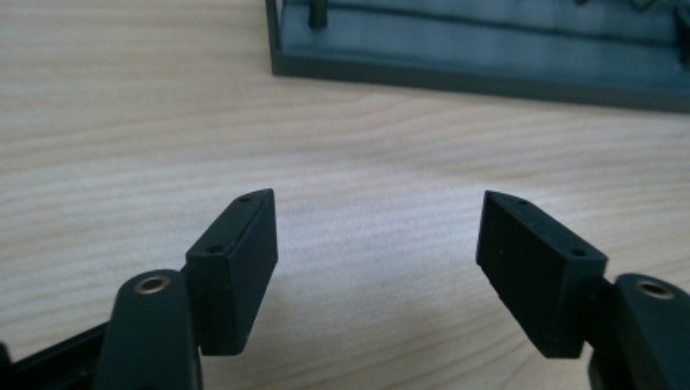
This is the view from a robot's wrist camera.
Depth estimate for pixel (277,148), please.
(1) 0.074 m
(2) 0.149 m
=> 2
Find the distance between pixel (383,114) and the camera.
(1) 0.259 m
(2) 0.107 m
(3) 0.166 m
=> 3
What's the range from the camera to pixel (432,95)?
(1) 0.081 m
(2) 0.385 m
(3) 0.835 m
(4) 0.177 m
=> 4
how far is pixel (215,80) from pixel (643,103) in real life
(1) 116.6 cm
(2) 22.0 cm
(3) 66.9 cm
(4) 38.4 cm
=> 2
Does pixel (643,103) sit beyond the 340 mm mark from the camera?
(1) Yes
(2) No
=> 2
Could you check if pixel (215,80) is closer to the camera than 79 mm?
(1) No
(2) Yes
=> 1
